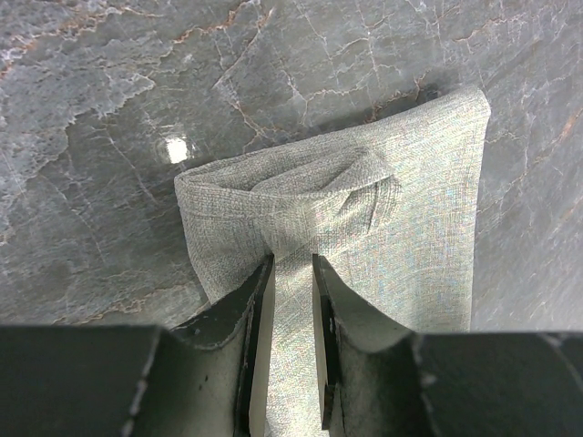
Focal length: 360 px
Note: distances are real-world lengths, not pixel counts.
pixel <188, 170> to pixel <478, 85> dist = 6.9 inches.
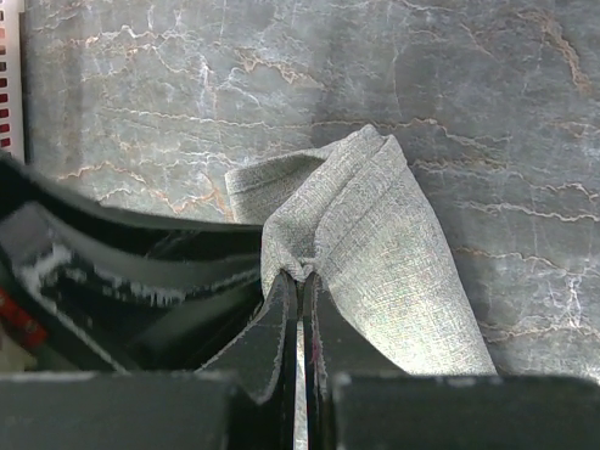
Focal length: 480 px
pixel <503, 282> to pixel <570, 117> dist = 2.4 inches.
